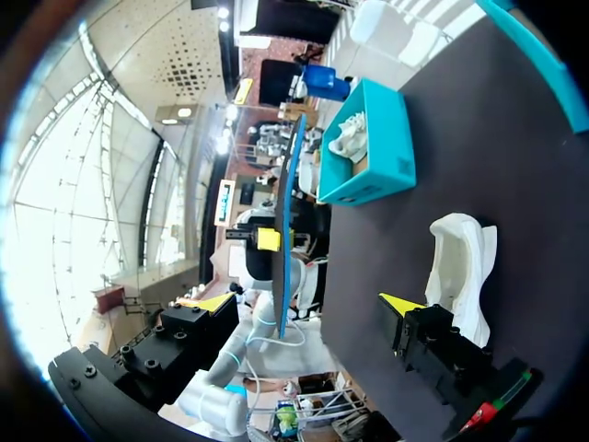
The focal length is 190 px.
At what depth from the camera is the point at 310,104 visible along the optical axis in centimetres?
487.6

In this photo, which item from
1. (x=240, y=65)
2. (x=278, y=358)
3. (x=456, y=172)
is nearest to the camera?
(x=456, y=172)

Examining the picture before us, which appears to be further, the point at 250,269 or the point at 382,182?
the point at 382,182

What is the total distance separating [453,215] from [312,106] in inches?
225.48

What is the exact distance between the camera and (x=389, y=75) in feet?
5.155

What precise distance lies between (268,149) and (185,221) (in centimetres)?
421.0

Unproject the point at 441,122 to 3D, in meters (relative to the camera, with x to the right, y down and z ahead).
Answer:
(0.300, -0.234, 0.310)

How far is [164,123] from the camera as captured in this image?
4468mm

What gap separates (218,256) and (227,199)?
7.202 feet

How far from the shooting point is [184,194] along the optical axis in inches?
229.89

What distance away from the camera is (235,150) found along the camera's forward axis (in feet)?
20.213

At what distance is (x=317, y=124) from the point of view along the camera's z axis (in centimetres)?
462.2

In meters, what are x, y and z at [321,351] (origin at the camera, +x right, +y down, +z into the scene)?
(0.073, 0.642, 0.848)

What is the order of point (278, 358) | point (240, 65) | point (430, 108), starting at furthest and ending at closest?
1. point (240, 65)
2. point (278, 358)
3. point (430, 108)

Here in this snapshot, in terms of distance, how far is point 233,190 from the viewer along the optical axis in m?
6.554

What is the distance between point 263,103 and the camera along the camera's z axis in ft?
17.949

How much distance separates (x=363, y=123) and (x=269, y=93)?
6481 mm

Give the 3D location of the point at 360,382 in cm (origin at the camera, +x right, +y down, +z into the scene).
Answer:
(18.0, 53.1, 48.3)

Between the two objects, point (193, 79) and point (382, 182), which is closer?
point (382, 182)

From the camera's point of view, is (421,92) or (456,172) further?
(421,92)

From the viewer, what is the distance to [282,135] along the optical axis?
4125 millimetres

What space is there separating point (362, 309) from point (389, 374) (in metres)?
0.246

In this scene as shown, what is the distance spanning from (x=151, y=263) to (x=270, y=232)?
6795 millimetres
